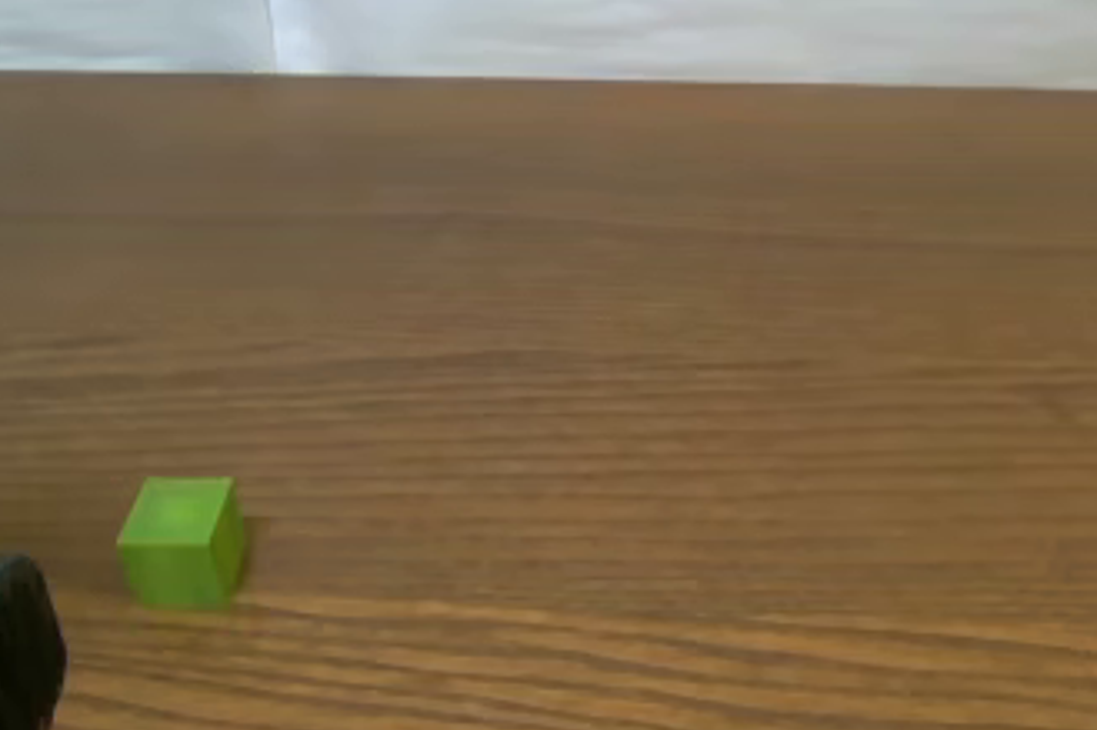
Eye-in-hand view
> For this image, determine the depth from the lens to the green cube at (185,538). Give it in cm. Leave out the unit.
30.7
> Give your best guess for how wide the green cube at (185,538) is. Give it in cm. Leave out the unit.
3.5
